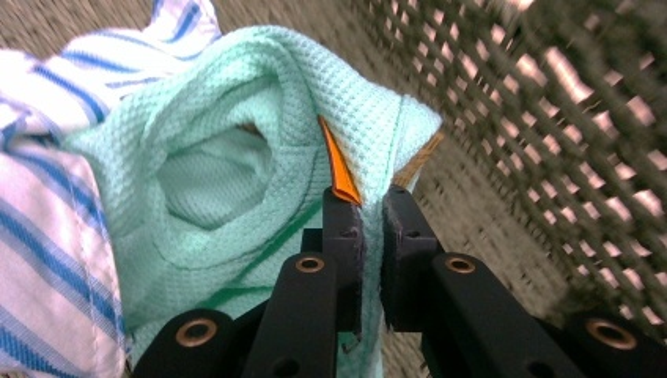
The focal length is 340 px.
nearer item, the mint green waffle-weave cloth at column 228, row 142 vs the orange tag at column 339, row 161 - The orange tag
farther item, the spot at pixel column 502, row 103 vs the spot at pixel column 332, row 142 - The spot at pixel column 502, row 103
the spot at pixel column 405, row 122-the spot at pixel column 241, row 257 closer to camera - The spot at pixel column 405, row 122
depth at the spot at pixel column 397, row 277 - 7.8 cm
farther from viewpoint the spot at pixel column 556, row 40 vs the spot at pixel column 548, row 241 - The spot at pixel column 548, row 241
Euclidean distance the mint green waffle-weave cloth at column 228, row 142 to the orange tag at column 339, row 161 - 6.4 cm
